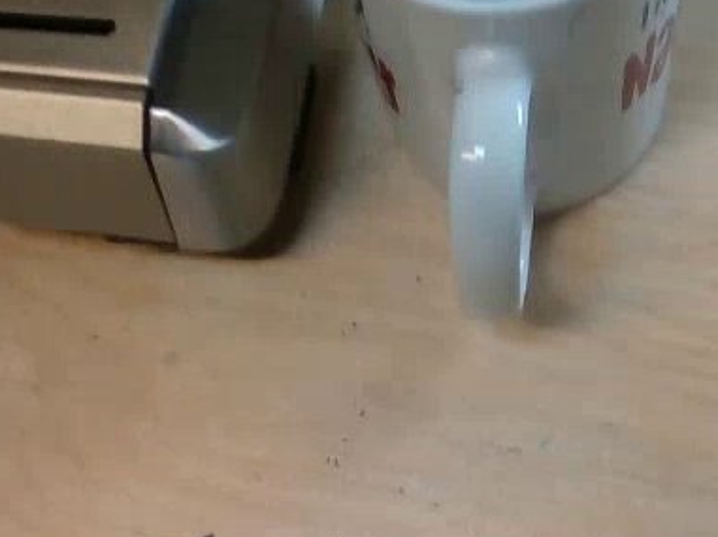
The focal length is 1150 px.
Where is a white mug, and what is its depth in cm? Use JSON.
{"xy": [504, 19], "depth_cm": 23.3}
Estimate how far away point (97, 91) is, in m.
0.279
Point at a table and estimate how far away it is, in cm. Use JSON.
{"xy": [409, 434], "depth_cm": 30.7}
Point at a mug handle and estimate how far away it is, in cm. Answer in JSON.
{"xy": [490, 189], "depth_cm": 24.0}
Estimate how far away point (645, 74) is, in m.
0.279
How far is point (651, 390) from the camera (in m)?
0.305
